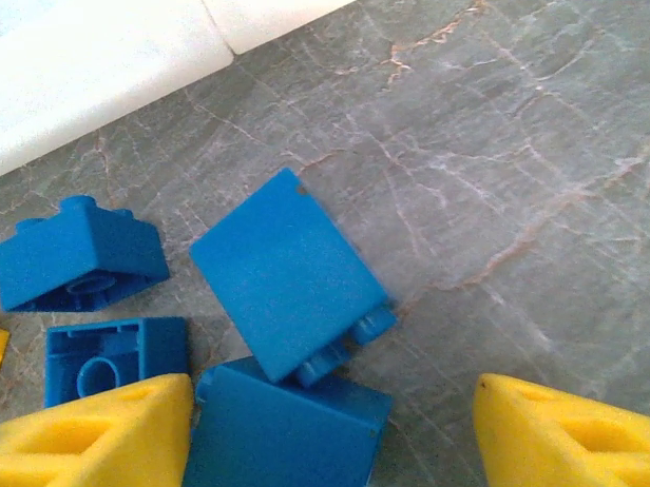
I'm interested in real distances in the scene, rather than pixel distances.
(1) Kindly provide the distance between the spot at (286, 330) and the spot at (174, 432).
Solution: 0.030 m
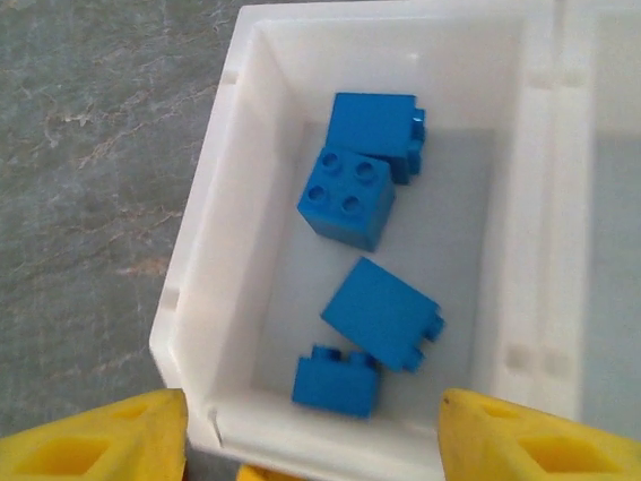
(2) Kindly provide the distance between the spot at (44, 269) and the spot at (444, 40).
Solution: 0.255 m
